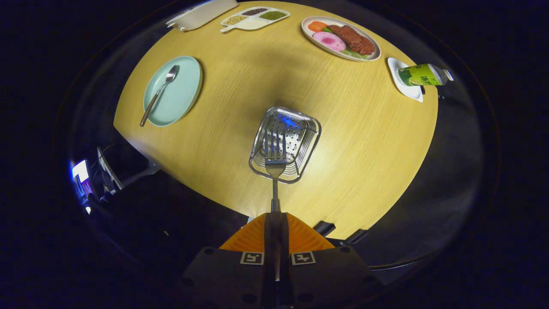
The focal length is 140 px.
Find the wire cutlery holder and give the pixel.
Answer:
[285, 144]

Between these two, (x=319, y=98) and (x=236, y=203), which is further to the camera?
(x=236, y=203)

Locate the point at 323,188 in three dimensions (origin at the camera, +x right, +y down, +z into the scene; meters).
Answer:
(0.099, 0.070, 0.292)

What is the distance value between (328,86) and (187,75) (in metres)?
0.321

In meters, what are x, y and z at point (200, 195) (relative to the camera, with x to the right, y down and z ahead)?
(-0.214, 0.110, 0.333)

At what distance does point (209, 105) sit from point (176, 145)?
0.479 ft

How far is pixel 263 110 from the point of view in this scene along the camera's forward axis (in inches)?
9.83

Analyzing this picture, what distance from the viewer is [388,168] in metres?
0.270

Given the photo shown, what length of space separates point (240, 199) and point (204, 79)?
0.333 metres

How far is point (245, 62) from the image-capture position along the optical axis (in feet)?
0.712

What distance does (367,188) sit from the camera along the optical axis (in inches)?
11.33

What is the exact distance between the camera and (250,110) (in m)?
0.251

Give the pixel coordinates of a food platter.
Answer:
[340, 38]

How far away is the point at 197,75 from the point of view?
218mm

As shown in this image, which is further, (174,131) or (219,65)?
(174,131)

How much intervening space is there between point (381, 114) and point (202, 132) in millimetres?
398

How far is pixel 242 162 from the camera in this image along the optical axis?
284 millimetres

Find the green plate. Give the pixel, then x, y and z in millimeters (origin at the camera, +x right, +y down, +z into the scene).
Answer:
(180, 94), at (-231, -179, 236)

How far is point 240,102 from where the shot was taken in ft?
0.807

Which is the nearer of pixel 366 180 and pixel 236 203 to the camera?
pixel 366 180
